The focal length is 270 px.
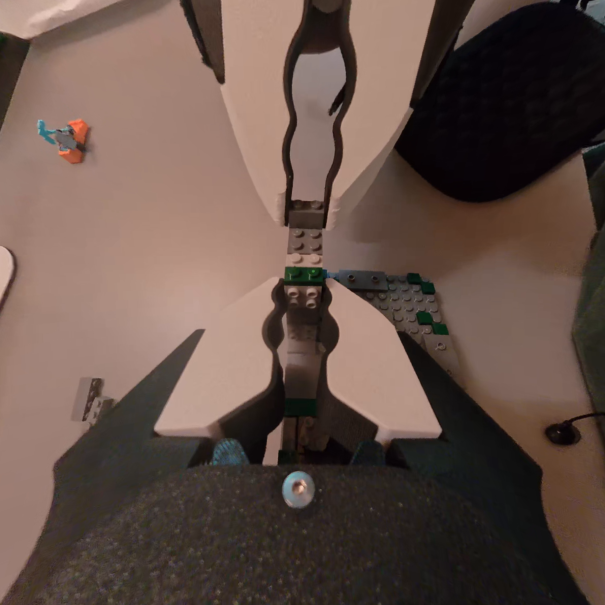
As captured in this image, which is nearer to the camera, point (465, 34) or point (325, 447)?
point (325, 447)

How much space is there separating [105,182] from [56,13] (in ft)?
0.707

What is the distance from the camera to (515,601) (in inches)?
1.50

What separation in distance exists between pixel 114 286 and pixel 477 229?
0.305 m

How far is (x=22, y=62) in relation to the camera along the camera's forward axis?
0.327 meters

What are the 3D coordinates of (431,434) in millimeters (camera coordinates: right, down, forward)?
(30, 30, 63)

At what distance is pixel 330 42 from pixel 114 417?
0.170 m

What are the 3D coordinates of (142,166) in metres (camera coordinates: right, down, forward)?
(-0.157, -0.134, 0.267)

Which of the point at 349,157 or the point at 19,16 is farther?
the point at 19,16

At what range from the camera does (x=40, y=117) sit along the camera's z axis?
30.1cm

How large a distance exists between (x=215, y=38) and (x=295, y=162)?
0.528 ft

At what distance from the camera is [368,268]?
0.698ft

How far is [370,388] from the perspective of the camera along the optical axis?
7.3cm

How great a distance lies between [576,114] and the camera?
0.646 feet

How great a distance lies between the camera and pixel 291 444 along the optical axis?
124 mm

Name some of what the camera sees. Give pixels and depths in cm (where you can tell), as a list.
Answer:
- cable puck (561, 434)
- grey studded baseplate (410, 304): 17.5 cm
- black cushion (522, 101): 20.5 cm

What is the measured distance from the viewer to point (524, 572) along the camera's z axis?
0.040m
